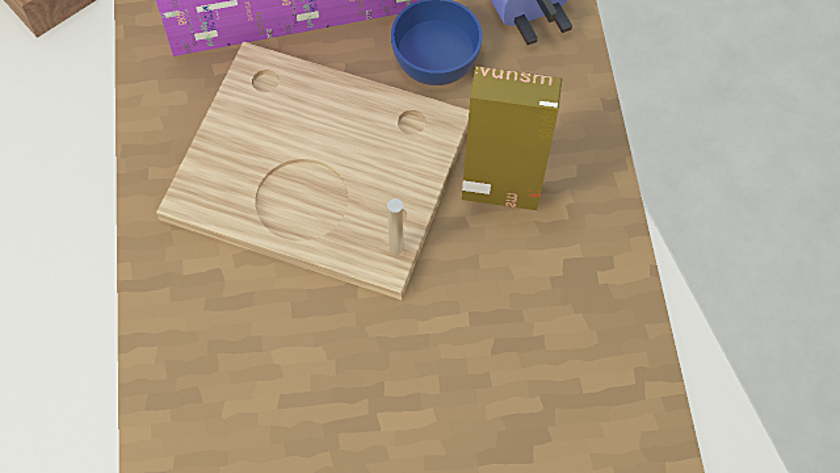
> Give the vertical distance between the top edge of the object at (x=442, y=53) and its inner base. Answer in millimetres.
16 mm.
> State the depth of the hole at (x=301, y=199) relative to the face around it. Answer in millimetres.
4 mm.
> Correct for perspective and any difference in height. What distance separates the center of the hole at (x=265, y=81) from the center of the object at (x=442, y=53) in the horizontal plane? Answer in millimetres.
99 mm.
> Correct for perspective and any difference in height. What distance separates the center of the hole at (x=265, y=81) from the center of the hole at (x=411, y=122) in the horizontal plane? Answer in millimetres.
86 mm.
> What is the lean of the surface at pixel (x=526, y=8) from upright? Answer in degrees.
1 deg.
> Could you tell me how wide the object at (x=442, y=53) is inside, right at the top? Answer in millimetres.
48 mm.
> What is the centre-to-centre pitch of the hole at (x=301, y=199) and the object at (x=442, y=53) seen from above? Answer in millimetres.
123 mm.
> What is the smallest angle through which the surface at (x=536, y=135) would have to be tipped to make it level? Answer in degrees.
90 deg.
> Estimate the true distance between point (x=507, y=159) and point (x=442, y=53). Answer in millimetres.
112 mm.
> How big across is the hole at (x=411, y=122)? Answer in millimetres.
16 mm.
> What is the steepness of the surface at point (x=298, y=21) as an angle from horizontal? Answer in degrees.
90 deg.
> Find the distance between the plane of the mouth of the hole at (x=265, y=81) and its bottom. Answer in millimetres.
4 mm.
